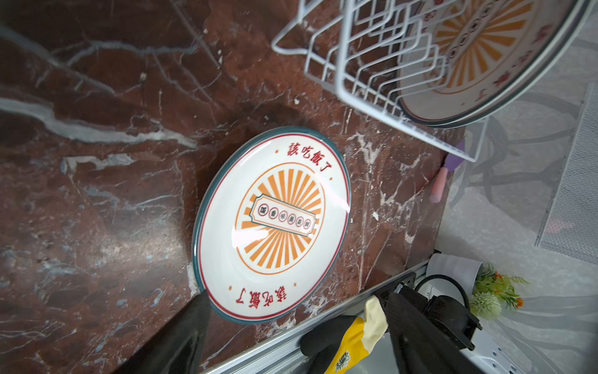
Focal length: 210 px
Operator: To place the large round plate located at column 272, row 220 at the dish rack located at column 370, row 44, which direction across the image would it travel, left or right?
Robot: right
Operator: Image-space vertical direction of the large round plate located at column 272, row 220 relative to the dish rack located at column 370, row 44: up or down?
Robot: down
